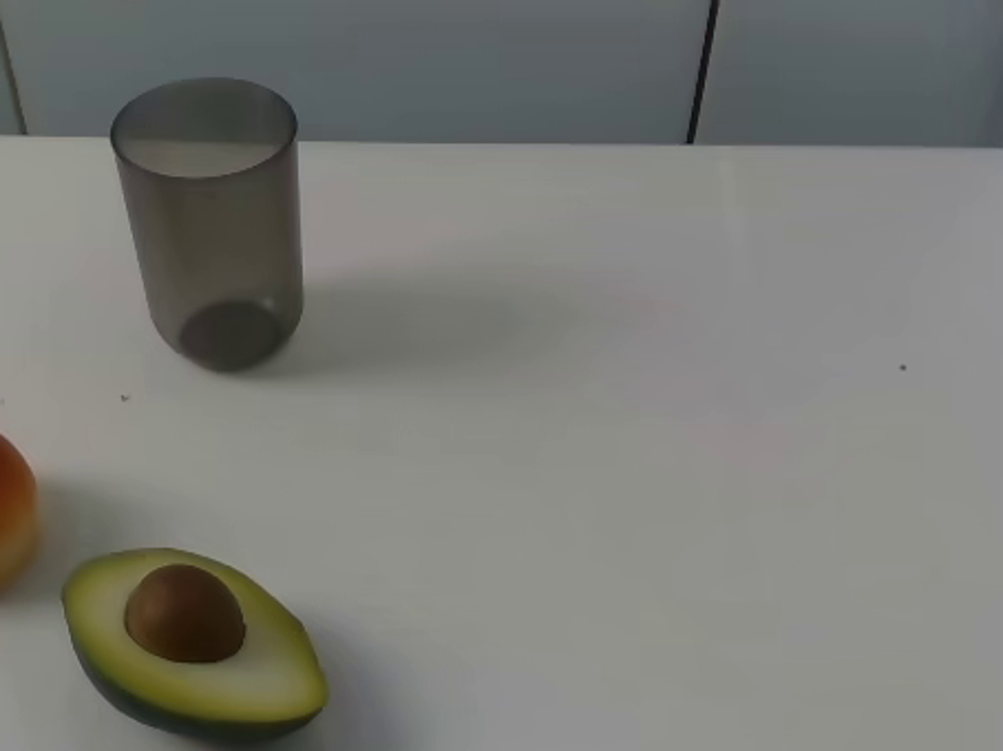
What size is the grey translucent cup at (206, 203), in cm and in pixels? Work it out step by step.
True size ≈ 11.5 cm
Endpoints: (202, 80), (212, 369)
Apparent size = √((212 − 202)² + (369 − 80)²) = 289 px
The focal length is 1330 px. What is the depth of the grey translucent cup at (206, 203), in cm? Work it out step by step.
Depth = focal length × true size / apparent size = 1330 × 11.5 / 289 = 52.9 cm
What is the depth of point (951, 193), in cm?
62.5
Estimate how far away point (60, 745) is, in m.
0.434
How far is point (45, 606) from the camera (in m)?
0.475
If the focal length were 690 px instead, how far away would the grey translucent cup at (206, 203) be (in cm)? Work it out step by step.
Depth = focal length × true size / apparent size = 690 × 11.5 / 289 = 27.5 cm
